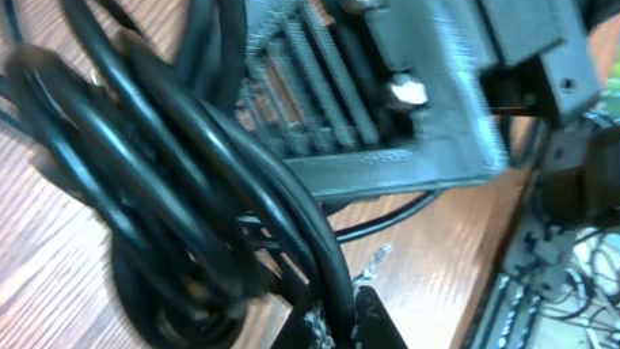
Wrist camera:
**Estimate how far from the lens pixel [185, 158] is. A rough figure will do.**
Approximately 8 centimetres.

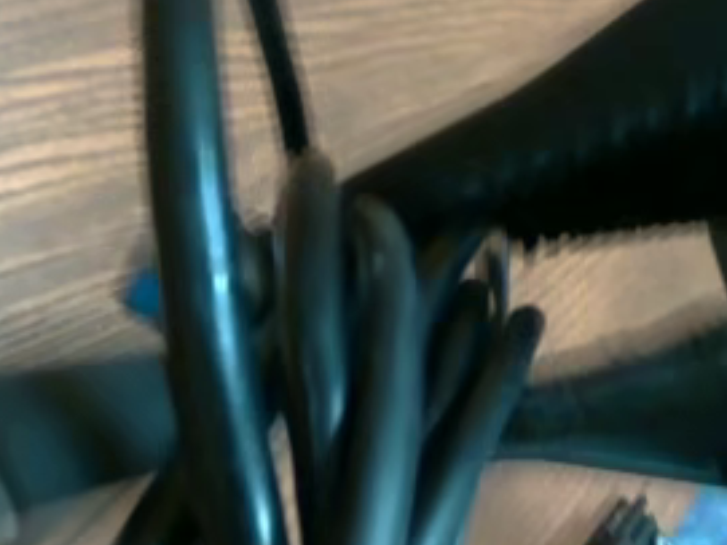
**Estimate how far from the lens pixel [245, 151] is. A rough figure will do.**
Approximately 43 centimetres.

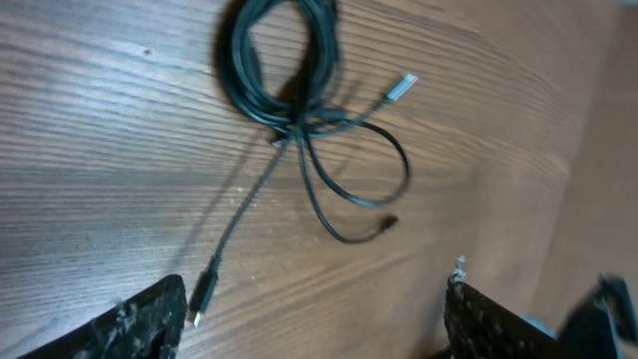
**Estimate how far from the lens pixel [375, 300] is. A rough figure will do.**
Approximately 40 centimetres.

